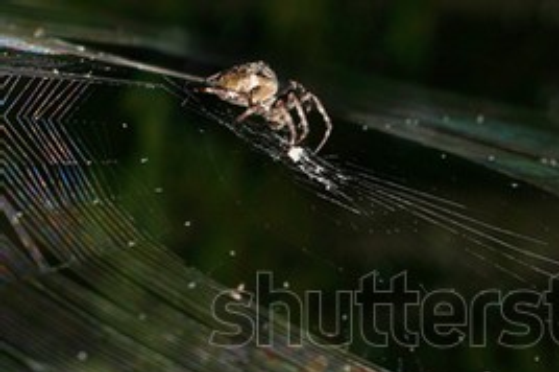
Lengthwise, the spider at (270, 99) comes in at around 2.0 cm.
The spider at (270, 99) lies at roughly 31.9 cm from the camera.
